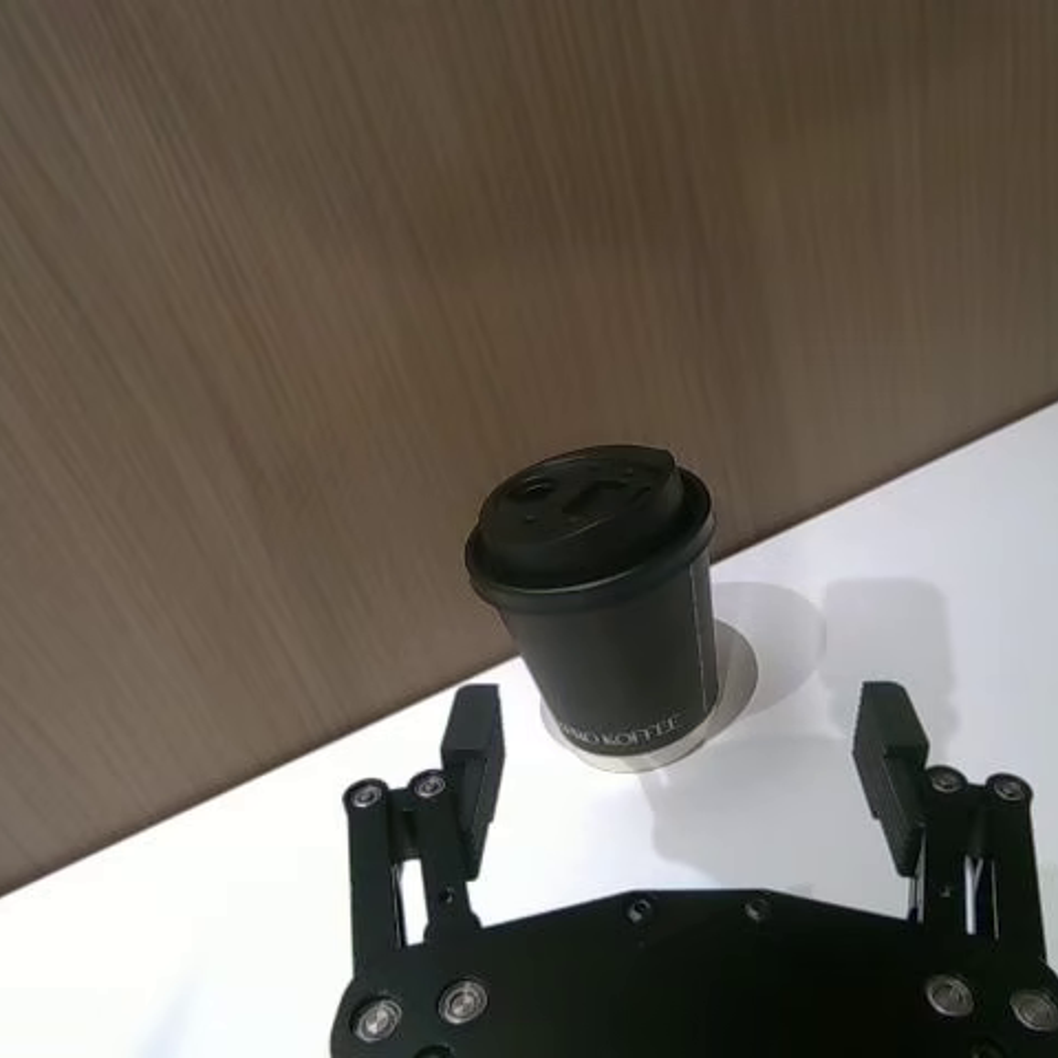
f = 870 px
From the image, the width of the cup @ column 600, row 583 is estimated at 0.07 meters.
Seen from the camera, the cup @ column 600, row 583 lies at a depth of 0.27 meters.
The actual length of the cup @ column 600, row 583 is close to 0.11 meters.
